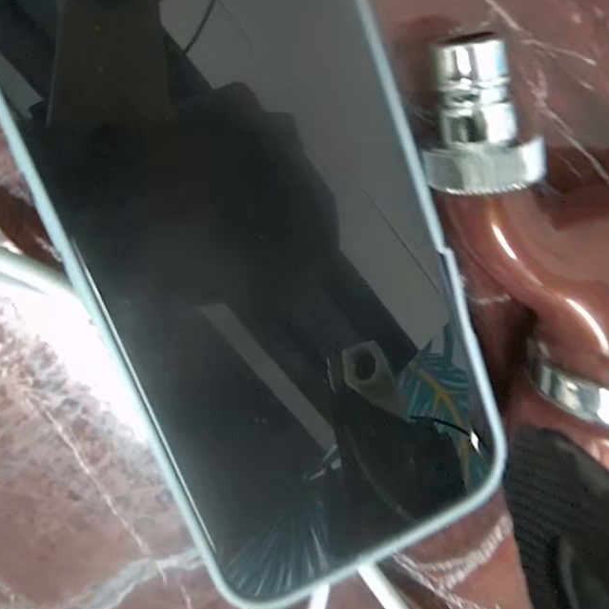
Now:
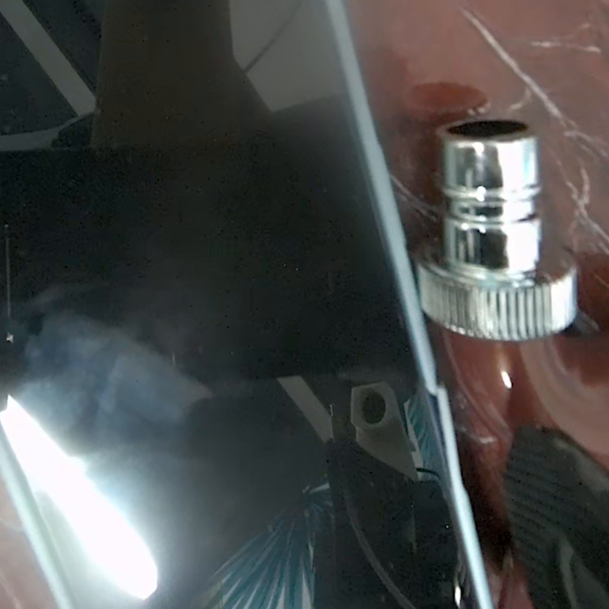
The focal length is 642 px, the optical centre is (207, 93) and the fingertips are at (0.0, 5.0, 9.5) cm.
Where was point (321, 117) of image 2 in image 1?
[341, 38]
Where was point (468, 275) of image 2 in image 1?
[461, 149]
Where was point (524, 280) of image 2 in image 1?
[503, 145]
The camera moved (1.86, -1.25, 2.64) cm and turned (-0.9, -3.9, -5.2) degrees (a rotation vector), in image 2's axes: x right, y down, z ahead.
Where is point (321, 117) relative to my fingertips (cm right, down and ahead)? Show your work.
In image 1: (341, 38)
Lens distortion: small, but non-square pixels can throw off triangulation
Estimated depth ≈ 10.0 cm
Right of the camera = (x − centre x) × depth ÷ focal length = (321 − 207) × 10.0 ÷ 642 = 1.8 cm
Down from the camera = (y − centre y) × depth ÷ focal length = (117 − 93) × 10.0 ÷ 642 = 0.4 cm
Offset = (right, down, depth) − fingertips = (1.8, 0.4, 10.0) − (0.0, 5.0, 9.5) = (1.8, -4.6, 0.5) cm
Between the fingers? no
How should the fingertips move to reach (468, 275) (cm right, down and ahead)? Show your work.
In image 1: (461, 149)
Lens distortion: small
Without the rotation = (461, 149) rotated by (0.9, 3.9, 5.2) degrees = (507, 166)
Disparity in y = 166 − 275 = -109 px
Pixels from centre = 166 − 93 = 73 px
Depth = (focal length × move down − pixels from centre × move ahead) ÷ disparity = (642 × (-1.25) − 73 × 2.64) ÷ (-109) = (-802.5 − 192.72) ÷ (-109) = -995.22 ÷ (-109) = 9.1 cm
Right of the camera ≈ 3.7 cm
Down from the camera ≈ 2.4 cm
Offset = (right, down, depth) − fingertips = (3.7, 2.4, 9.1) − (0.0, 5.0, 9.5) = (3.7, -2.6, -0.4) cm
Between the fingers? no
